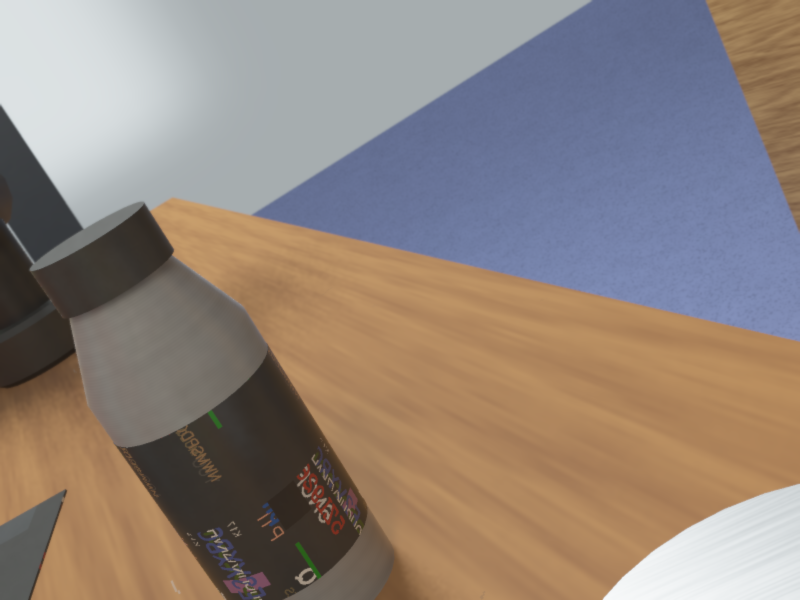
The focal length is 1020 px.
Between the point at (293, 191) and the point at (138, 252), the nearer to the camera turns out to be the point at (138, 252).
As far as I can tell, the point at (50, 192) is 2551 millimeters from the camera.
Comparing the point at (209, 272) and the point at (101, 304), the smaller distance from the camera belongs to the point at (101, 304).
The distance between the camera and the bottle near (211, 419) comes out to 230 millimeters.
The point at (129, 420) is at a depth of 229 millimeters.
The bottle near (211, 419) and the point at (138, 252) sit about 41 millimeters from each other.
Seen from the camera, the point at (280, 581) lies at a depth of 243 millimeters.
